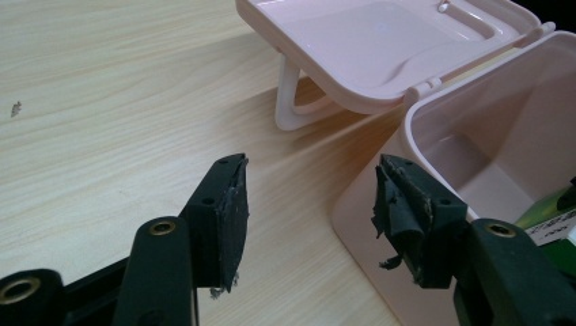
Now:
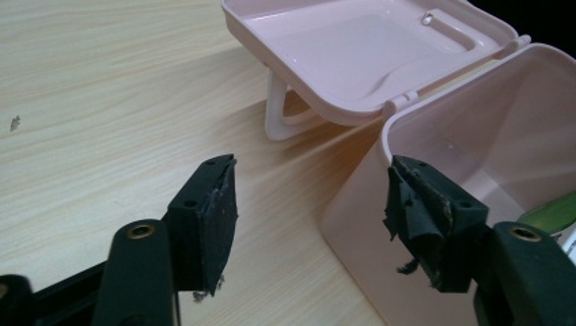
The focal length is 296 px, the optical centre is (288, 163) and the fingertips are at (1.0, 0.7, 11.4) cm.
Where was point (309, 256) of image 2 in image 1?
[319, 249]
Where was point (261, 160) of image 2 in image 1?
[270, 151]
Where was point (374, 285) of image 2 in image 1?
[386, 280]
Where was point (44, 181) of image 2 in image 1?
[46, 169]
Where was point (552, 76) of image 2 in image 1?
[575, 66]
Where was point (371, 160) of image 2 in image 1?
[392, 150]
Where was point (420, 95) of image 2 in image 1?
[443, 82]
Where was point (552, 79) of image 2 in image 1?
[575, 69]
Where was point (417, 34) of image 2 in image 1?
[433, 22]
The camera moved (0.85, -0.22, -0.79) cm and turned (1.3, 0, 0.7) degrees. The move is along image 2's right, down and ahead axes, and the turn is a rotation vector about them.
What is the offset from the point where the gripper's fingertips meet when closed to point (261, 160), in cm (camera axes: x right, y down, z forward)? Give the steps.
In image 1: (270, 151)
Lens distortion: small
With the camera's turn undone = (270, 151) rotated by (-1.3, 0, -0.7) degrees = (270, 158)
Parallax in x = 270 − 261 = 9 px, too small to triangulate
Depth ≈ 27.7 cm
Right of the camera = (x − centre x) × depth / focal length = (261 − 288) × 27.7 / 296 = -2.5 cm
Down from the camera = (y − centre y) × depth / focal length = (160 − 163) × 27.7 / 296 = -0.3 cm
From the fingertips = (right, down, depth) − fingertips = (-2.5, -0.3, 27.7) − (1.0, 0.7, 11.4) = (-3.5, -1.0, 16.3) cm
If I closed now, would that point be between the fingertips? no
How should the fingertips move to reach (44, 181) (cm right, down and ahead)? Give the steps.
In image 1: (46, 169)
Lens distortion: small
With the camera's turn undone = (46, 169) rotated by (-1.3, 0, -0.7) degrees = (46, 179)
Parallax in x = 46 − 44 = 2 px, too small to triangulate
Depth ≈ 22.7 cm
Right of the camera ≈ -18.9 cm
Down from the camera ≈ 1.4 cm
From the fingertips = (right, down, depth) − fingertips = (-18.9, 1.4, 22.7) − (1.0, 0.7, 11.4) = (-19.9, 0.7, 11.3) cm
If I closed now, would that point be between the fingertips? no
